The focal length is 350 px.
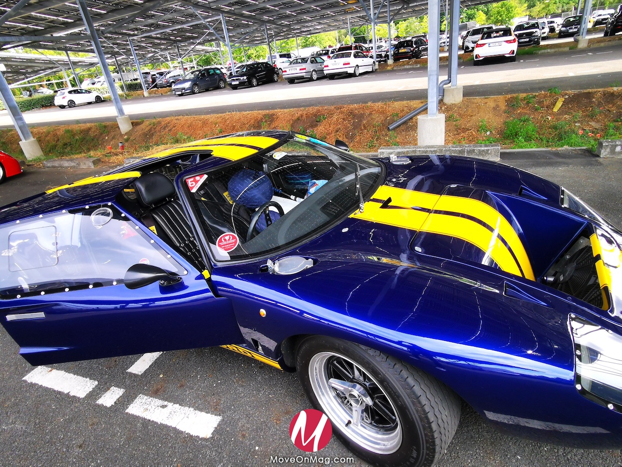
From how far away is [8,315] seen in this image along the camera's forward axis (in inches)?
84.5

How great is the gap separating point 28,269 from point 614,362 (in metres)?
2.97

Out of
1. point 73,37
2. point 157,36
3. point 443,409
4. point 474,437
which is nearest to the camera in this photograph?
point 443,409

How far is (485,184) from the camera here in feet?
8.03

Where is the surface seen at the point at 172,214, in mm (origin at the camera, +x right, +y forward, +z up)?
(-951, 2408, 134)

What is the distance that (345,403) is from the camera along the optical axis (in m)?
1.82

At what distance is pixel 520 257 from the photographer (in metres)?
1.95

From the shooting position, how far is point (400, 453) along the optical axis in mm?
1531

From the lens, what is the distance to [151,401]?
2.25m

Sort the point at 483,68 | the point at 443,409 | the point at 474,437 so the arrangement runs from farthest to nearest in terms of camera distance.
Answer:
the point at 483,68, the point at 474,437, the point at 443,409

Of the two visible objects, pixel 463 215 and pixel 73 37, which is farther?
pixel 73 37

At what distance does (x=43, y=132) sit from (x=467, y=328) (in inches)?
649

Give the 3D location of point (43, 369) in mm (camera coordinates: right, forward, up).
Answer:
(-2072, 2713, -1055)

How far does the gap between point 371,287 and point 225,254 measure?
2.78 ft

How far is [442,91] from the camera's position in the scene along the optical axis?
7438 mm

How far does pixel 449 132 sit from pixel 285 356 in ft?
20.2

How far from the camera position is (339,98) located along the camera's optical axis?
10625 millimetres

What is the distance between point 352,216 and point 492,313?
99 centimetres

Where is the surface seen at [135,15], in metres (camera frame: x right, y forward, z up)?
(-8.78, 17.50, 10.90)

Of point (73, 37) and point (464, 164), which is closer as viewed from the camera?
point (464, 164)

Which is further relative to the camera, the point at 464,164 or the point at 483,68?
the point at 483,68

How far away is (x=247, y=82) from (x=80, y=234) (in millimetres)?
19085

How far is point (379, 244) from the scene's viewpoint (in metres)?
1.87
